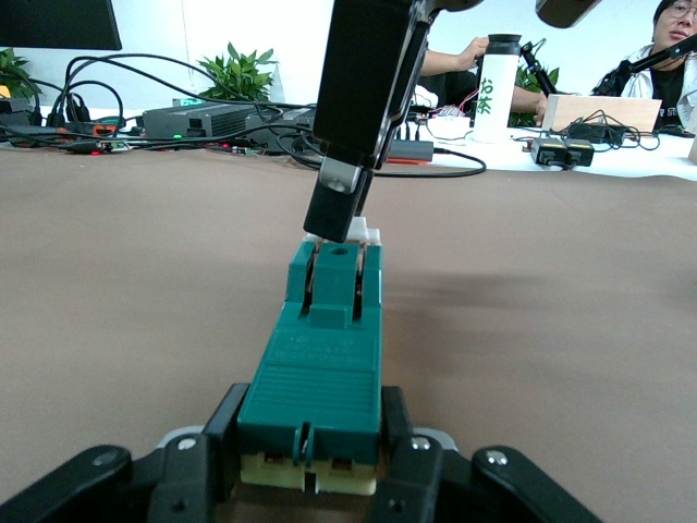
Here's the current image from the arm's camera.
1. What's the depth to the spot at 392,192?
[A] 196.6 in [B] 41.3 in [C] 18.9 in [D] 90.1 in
C
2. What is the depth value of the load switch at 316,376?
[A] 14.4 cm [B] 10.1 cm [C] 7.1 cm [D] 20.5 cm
A
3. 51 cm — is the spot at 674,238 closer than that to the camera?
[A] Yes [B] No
A
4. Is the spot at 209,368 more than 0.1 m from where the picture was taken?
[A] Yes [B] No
A
